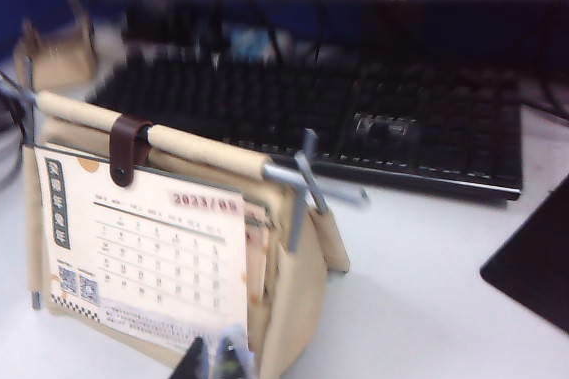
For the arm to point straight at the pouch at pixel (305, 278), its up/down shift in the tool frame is 0.093 meters down.
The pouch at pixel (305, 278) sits 0.148 meters from the gripper's fingertips.
